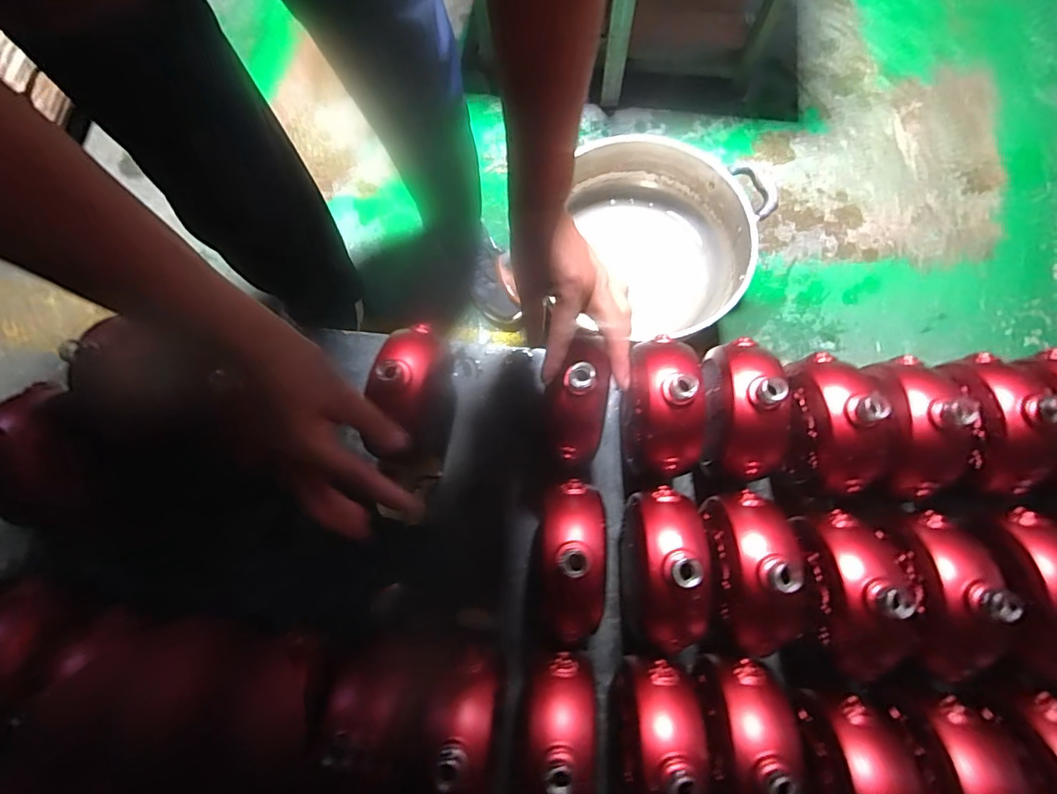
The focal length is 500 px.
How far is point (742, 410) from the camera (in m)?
0.45
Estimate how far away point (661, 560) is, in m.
0.44
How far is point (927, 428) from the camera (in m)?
0.43
